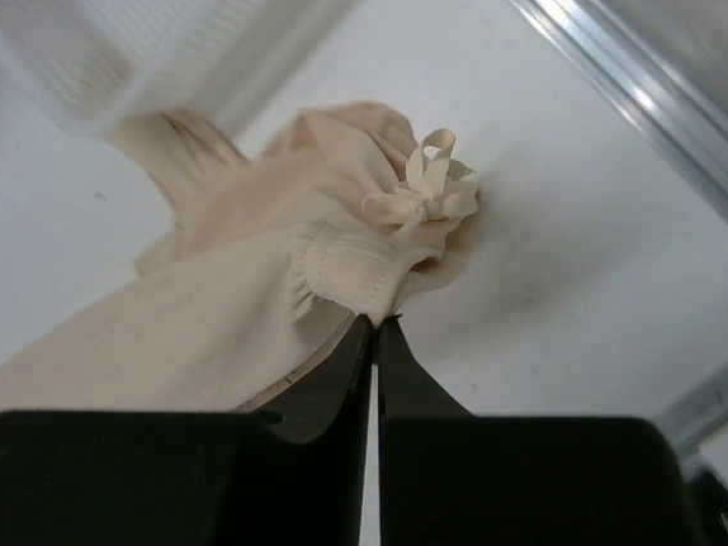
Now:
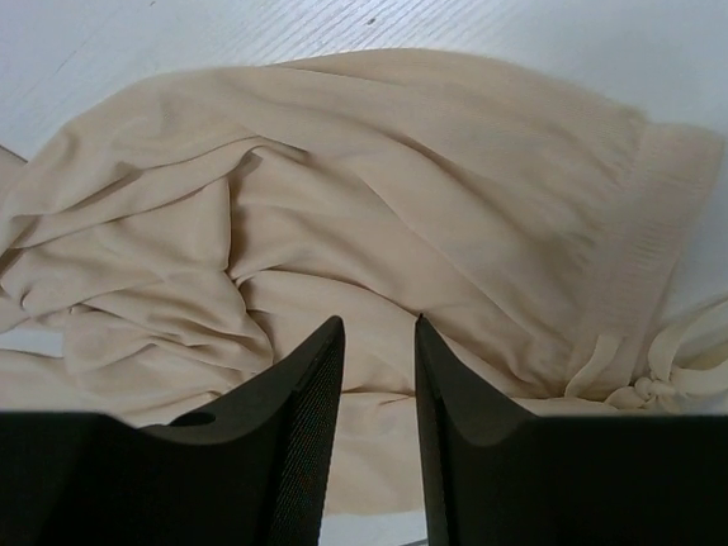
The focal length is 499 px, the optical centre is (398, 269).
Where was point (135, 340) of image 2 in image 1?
hidden
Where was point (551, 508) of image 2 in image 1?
on the gripper
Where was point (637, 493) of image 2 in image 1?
on the gripper
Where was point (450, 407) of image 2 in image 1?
on the gripper
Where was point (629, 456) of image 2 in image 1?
on the gripper
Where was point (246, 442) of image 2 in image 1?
on the gripper
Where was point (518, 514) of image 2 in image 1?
on the gripper
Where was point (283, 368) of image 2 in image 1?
on the gripper
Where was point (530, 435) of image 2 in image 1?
on the gripper
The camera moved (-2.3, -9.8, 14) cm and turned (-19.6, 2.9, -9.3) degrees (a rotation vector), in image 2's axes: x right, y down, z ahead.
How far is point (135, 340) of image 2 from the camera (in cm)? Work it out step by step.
Same point in image 1: hidden, so can't triangulate
Depth by eye ≈ 34.5 cm
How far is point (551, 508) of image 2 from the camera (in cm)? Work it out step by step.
Same point in image 1: it moves with the camera, so can't triangulate
Depth by eye ≈ 3.0 cm
